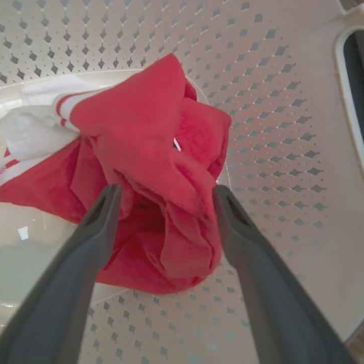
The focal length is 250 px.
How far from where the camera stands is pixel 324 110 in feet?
0.512

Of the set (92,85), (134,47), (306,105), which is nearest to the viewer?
(306,105)

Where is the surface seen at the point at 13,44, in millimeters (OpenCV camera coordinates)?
(-107, -88, 148)

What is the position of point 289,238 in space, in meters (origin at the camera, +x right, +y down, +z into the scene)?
(0.079, 0.042, 0.184)

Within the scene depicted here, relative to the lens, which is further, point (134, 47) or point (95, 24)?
point (134, 47)

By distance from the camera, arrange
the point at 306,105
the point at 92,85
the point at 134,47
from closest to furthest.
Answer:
the point at 306,105
the point at 134,47
the point at 92,85

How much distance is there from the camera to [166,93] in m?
0.136

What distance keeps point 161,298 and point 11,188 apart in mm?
136

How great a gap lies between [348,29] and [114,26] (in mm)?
143

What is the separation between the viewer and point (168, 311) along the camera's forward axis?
0.174m

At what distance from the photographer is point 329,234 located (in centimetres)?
16.3

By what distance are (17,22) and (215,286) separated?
213 millimetres

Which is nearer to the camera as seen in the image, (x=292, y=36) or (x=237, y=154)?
(x=292, y=36)

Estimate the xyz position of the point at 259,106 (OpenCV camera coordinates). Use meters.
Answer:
(0.062, -0.061, 0.195)

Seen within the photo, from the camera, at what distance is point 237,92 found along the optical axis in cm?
20.6

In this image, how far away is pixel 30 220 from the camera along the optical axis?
0.193 metres

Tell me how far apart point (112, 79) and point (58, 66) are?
4.7 cm

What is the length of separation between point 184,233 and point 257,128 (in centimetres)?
12.7

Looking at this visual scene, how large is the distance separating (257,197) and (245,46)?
0.123 meters

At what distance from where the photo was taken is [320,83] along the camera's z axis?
0.500ft

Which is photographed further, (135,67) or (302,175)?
(135,67)

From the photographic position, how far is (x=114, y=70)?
208 mm

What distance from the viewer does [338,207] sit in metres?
0.160
